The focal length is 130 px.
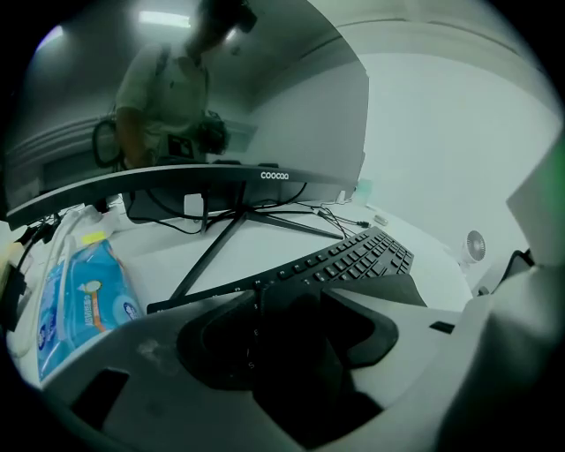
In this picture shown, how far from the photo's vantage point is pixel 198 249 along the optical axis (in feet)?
0.550

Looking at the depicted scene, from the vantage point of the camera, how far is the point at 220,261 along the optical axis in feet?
0.510

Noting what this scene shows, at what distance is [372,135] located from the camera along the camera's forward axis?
0.603 meters

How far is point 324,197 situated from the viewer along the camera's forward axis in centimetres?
49.5

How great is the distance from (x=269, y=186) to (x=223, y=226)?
145mm

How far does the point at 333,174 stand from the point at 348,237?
0.146 metres

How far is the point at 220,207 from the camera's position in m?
0.257

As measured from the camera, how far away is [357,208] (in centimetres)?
55.1

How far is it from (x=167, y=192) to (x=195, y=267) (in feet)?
0.480

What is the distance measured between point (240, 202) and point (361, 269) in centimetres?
22.1

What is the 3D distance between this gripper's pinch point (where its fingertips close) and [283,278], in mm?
21

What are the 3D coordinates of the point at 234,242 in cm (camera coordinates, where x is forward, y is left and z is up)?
(19.2, 7.5, -2.6)

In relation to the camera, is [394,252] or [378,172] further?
[378,172]

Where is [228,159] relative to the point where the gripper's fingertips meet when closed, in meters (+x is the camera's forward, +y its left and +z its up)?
(0.006, 0.062, 0.117)

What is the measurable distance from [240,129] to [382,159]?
0.822 m

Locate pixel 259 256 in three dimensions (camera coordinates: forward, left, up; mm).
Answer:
(180, 33, -44)

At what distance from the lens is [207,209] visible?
143mm

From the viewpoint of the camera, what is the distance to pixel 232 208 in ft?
0.900

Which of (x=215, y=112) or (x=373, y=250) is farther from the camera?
(x=373, y=250)

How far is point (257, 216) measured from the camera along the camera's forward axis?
24.7cm

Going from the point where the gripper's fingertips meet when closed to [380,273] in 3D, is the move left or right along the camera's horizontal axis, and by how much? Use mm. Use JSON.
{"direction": "right", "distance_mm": 134}

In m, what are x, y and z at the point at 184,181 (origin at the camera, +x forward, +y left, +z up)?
(0.095, 0.085, 0.037)

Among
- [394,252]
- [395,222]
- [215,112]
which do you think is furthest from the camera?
[395,222]

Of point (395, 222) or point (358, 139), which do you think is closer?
point (358, 139)

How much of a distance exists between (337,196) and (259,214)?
0.424 m

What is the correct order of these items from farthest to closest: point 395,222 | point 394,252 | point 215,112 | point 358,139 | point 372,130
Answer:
point 372,130
point 395,222
point 358,139
point 394,252
point 215,112

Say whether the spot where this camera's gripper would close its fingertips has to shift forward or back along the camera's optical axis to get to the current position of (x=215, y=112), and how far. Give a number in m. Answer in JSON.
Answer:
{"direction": "back", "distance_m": 0.021}
